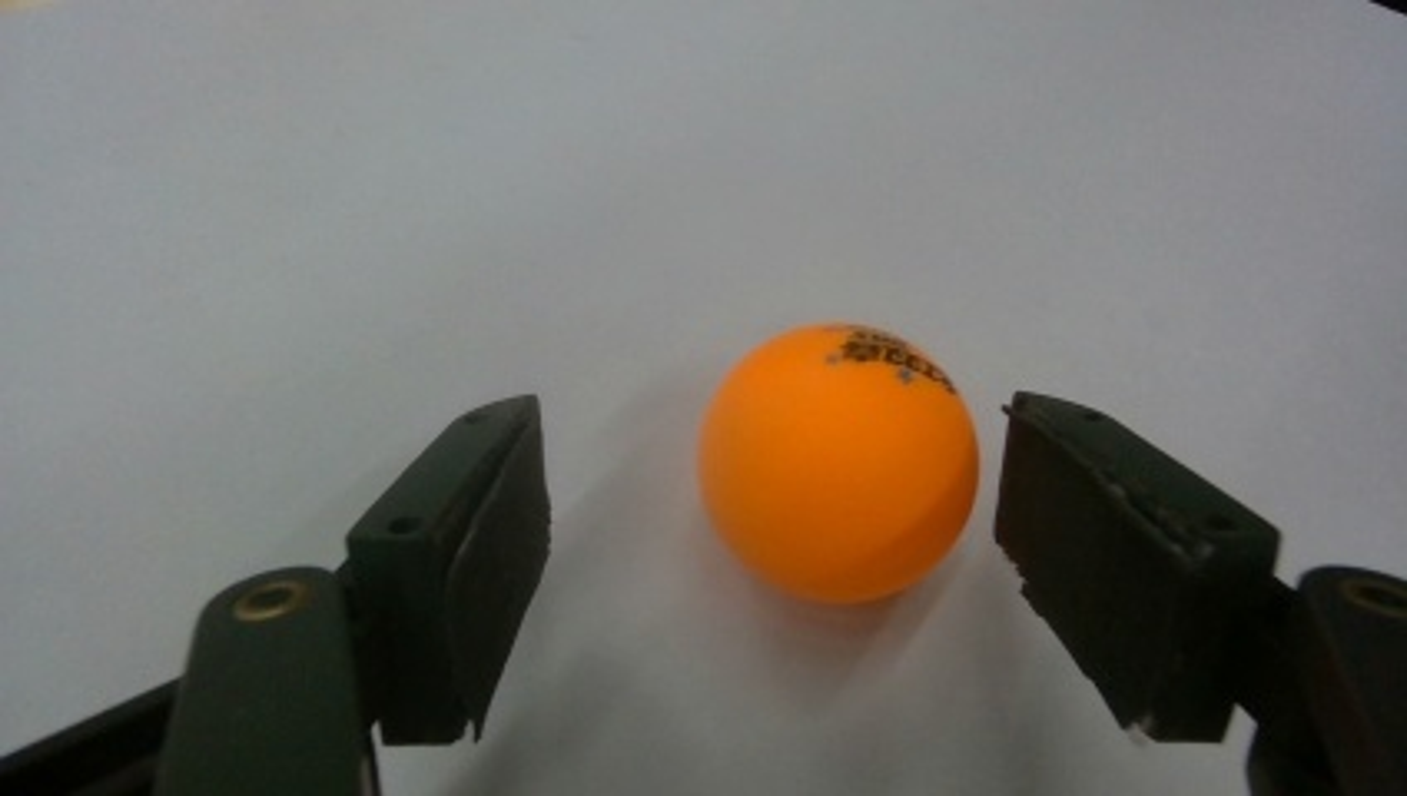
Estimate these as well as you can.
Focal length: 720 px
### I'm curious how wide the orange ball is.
The real-world width of the orange ball is close to 3.7 cm.

